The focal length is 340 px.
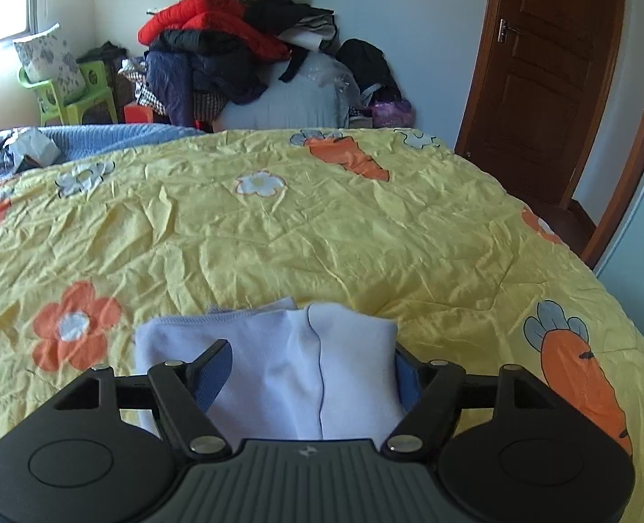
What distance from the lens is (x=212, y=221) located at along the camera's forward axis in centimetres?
35.1

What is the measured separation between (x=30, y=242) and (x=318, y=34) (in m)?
1.43

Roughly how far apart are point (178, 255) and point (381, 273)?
0.19 metres

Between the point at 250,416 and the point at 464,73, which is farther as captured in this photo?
the point at 464,73

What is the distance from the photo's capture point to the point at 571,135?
1504mm

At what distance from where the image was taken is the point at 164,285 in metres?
0.28

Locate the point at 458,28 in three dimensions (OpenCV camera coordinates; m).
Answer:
(0.735, -1.225, 1.353)

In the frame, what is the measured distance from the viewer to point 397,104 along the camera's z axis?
1.49m

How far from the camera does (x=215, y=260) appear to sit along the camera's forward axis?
0.996 ft

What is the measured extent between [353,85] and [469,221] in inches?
46.46

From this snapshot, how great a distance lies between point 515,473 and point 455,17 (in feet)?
6.39

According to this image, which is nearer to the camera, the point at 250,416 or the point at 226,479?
the point at 226,479

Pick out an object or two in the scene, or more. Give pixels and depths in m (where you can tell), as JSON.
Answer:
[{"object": "garment", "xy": [302, 371]}, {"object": "brown door", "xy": [545, 70], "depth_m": 1.329}, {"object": "green chair", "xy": [82, 92], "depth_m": 1.428}, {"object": "quilt", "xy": [311, 227], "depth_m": 0.359}]

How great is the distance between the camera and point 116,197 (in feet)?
1.23

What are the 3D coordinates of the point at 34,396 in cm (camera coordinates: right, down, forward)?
(-21.8, 10.3, 17.0)

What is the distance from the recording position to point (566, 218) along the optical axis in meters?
1.69

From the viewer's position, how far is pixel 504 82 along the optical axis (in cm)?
144.7

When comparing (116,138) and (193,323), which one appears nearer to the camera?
(193,323)
